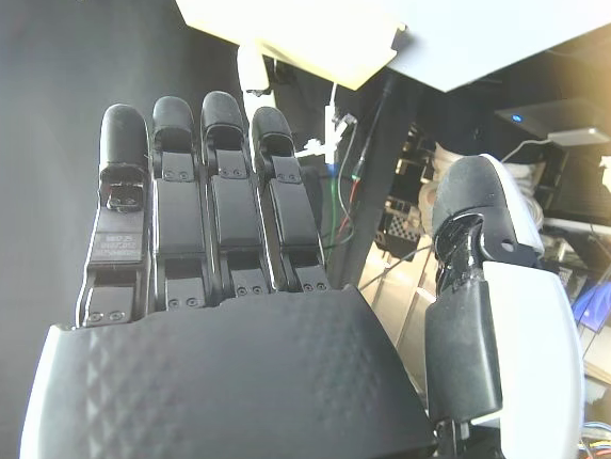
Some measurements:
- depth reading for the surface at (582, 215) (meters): 1.58
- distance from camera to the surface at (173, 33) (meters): 0.60
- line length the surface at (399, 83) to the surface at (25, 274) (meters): 0.90
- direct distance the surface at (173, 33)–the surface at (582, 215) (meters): 1.88
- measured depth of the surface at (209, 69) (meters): 0.64
